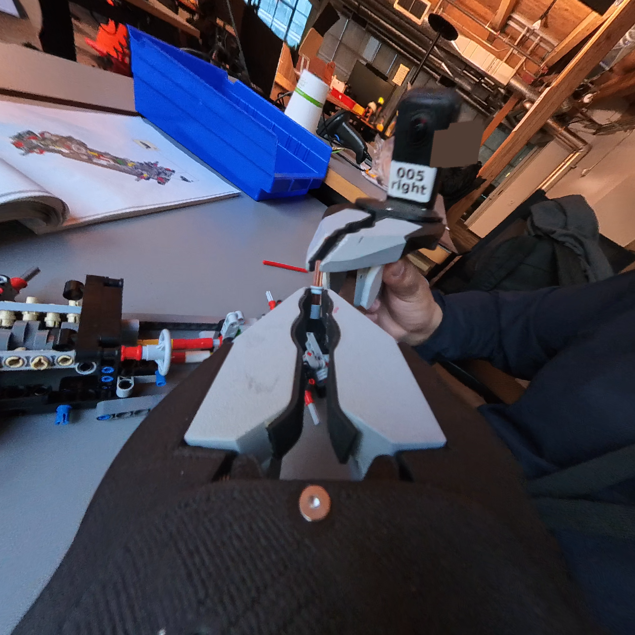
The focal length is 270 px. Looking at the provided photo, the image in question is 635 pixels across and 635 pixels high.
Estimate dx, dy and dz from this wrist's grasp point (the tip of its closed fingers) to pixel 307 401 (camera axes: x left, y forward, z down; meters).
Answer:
(0.007, 0.044, 0.077)

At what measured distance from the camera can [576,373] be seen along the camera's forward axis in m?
0.24

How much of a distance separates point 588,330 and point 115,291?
401mm

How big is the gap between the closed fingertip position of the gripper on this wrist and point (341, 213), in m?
0.09

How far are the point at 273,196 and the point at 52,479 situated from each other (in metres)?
0.45

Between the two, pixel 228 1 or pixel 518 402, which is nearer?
pixel 518 402

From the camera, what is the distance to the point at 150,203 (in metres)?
0.29

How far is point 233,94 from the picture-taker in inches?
21.87

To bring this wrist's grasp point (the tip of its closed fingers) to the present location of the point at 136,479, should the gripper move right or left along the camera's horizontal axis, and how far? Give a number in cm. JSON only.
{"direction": "left", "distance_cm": 3.8}

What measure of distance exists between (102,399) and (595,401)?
0.35 meters

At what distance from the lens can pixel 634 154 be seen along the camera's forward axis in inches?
152.30

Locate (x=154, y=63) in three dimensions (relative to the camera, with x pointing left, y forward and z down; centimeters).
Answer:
(23.7, 38.7, -36.9)

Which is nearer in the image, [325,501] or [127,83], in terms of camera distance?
[325,501]

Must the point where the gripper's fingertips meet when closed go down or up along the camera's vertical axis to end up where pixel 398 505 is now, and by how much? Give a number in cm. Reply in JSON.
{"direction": "down", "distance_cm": 5.0}

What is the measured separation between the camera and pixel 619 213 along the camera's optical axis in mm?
3947

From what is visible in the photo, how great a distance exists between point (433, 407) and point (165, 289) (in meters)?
0.23

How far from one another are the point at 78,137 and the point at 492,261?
116.6 cm

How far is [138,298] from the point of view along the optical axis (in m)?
0.21

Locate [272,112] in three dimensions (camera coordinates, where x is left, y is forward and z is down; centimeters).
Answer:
(9.1, 54.2, -41.6)

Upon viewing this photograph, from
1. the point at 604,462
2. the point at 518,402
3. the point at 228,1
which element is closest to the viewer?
the point at 604,462

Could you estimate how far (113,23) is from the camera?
1458 millimetres

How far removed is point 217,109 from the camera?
381 mm

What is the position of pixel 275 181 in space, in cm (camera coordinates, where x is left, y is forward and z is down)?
(6.4, 40.5, -20.7)

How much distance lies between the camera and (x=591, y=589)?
0.15 meters

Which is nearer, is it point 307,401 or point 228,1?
point 307,401

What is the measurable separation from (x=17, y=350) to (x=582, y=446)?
36.2 centimetres

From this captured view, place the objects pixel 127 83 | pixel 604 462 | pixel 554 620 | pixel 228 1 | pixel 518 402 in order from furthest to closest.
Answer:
1. pixel 228 1
2. pixel 127 83
3. pixel 518 402
4. pixel 604 462
5. pixel 554 620
